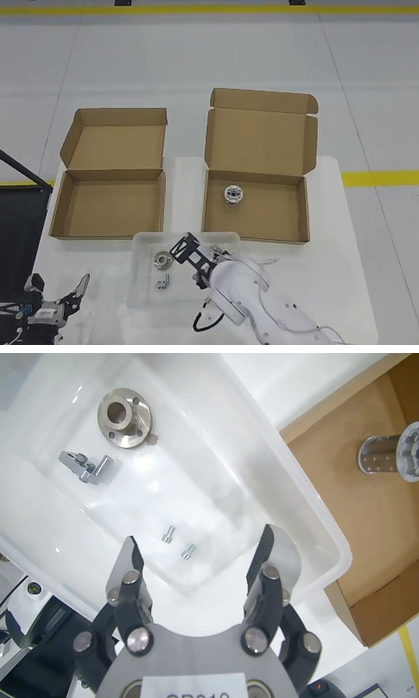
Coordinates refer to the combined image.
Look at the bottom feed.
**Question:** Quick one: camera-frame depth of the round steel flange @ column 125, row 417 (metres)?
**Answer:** 0.153 metres

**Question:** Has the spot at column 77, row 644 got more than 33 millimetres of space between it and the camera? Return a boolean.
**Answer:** true

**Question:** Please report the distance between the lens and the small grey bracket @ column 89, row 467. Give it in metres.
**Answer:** 0.173 metres

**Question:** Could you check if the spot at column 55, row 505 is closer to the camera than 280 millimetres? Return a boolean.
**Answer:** true

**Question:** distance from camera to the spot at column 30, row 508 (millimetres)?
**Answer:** 194 millimetres

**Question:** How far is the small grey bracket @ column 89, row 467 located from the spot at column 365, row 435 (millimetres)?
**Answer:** 341 millimetres

